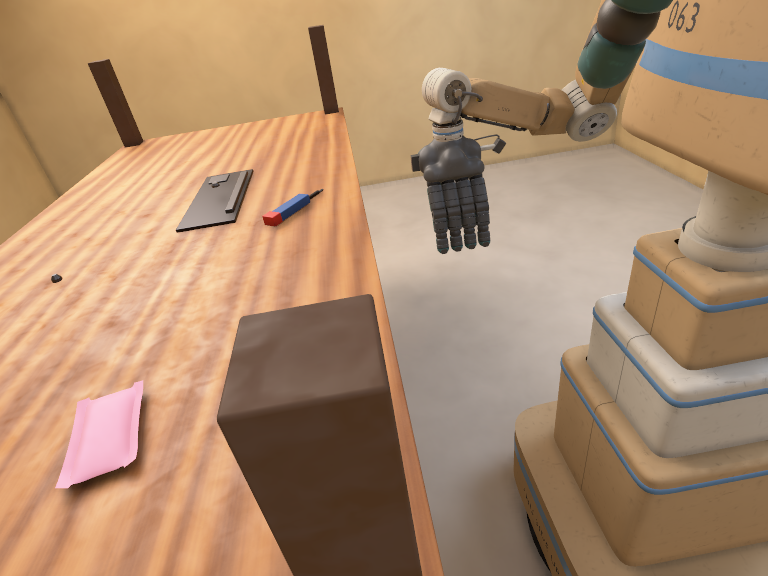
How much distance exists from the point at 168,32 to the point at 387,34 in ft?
4.10

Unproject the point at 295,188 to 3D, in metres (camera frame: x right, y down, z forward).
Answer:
(-0.217, -0.244, 1.131)

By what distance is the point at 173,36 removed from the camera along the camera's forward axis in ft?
8.60

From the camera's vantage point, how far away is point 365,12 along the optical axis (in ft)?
8.76

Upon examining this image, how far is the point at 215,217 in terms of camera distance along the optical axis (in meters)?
1.02

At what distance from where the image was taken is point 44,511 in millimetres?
461

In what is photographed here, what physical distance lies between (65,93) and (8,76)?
0.946ft

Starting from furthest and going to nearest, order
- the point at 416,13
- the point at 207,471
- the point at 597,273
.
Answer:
the point at 416,13
the point at 597,273
the point at 207,471

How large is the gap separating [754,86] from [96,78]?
185.0 centimetres

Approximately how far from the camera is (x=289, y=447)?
0.15 metres

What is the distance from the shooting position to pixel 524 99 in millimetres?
895

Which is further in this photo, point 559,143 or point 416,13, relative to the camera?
point 559,143

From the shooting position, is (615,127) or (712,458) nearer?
(712,458)

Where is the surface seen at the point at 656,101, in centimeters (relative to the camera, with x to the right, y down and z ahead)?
(36.5, -25.0, 61.8)

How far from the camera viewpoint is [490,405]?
1487 mm

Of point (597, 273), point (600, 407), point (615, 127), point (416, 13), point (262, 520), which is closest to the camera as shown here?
point (262, 520)

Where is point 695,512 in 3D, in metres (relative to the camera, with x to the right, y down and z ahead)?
(0.531, 0.382, 0.785)

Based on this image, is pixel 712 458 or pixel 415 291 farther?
pixel 415 291

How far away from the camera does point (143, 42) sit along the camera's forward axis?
103.09 inches

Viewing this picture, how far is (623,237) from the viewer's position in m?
2.23

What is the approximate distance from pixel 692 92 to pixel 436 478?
1.09m

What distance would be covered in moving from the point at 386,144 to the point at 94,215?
2220 millimetres

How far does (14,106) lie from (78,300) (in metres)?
2.74
